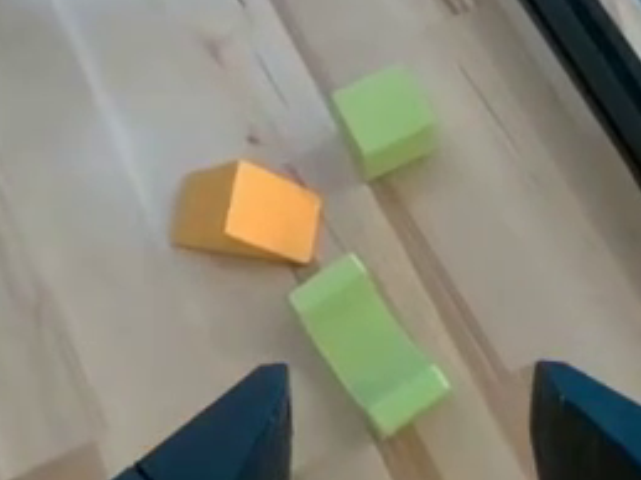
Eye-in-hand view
> which is deeper the light green cube at (384, 120) or the point at (97, 75)
Answer in a sentence.
Seen from the camera, of the light green cube at (384, 120) and the point at (97, 75) the further one is the point at (97, 75).
> which is deeper the orange cube at (248, 211) or the point at (201, 458)
Answer in a sentence.
Seen from the camera, of the orange cube at (248, 211) and the point at (201, 458) the further one is the orange cube at (248, 211).
> how far away is the light green cube at (384, 120) from the orange cube at (248, 211)
A rough figure will do. Answer in a sentence.
Between the orange cube at (248, 211) and the light green cube at (384, 120), the distance is 6cm.
> How far would I have to move to get from the light green bar at (372, 342) to the point at (201, 458) in a straight line? A rough figure will do. Answer in a sentence.
The distance from the light green bar at (372, 342) to the point at (201, 458) is 23cm.
> Camera-to-light green bar at (372, 342) range? A rough figure will do. Answer in a sentence.
The distance from the camera to the light green bar at (372, 342) is 30cm.
